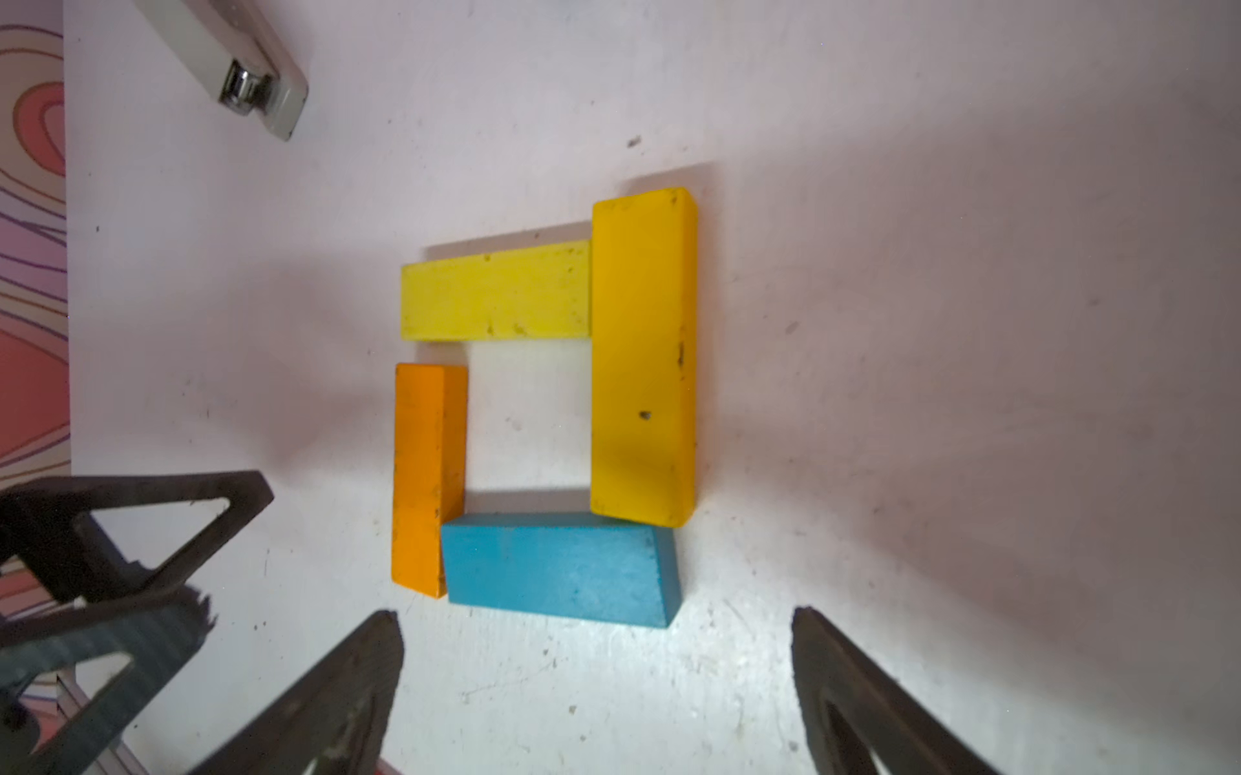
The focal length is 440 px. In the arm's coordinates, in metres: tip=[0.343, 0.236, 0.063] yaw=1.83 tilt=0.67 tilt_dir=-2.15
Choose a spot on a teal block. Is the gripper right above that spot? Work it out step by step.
Teal block: at (583, 566)
Where the gripper would land: (678, 563)
Gap right in the image ≈ -0.030 m
Gap up in the image ≈ -0.003 m
Image right, in the arm's axes = (cos(yaw), sin(yaw)) = (cos(1.83), sin(1.83)) = (-0.256, 0.967)
Image up, in the arm's axes = (-sin(yaw), cos(yaw)) = (-0.967, -0.256)
Move = gap right × image right + gap up × image up = -0.030 × (-0.256, 0.967) + (-0.003) × (-0.967, -0.256) = (0.011, -0.028) m
Target = tip + move = (0.343, 0.236) + (0.011, -0.028) = (0.354, 0.208) m
Distance to move = √(0.011² + (-0.028)²) = 0.030 m
Lined up (within 0.02 m)? 0.030 ≥ 0.02, so no
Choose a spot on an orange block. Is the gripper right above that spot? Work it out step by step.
Orange block: at (428, 477)
Where the gripper would land: (678, 563)
Gap right in the image ≈ -0.102 m
Gap up in the image ≈ 0.018 m
Image right, in the arm's axes = (cos(yaw), sin(yaw)) = (cos(1.83), sin(1.83)) = (-0.256, 0.967)
Image up, in the arm's axes = (-sin(yaw), cos(yaw)) = (-0.967, -0.256)
Move = gap right × image right + gap up × image up = -0.102 × (-0.256, 0.967) + 0.018 × (-0.967, -0.256) = (0.009, -0.103) m
Target = tip + move = (0.343, 0.236) + (0.009, -0.103) = (0.352, 0.133) m
Distance to move = √(0.009² + (-0.103)²) = 0.103 m
Lined up (within 0.02 m)? 0.103 ≥ 0.02, so no
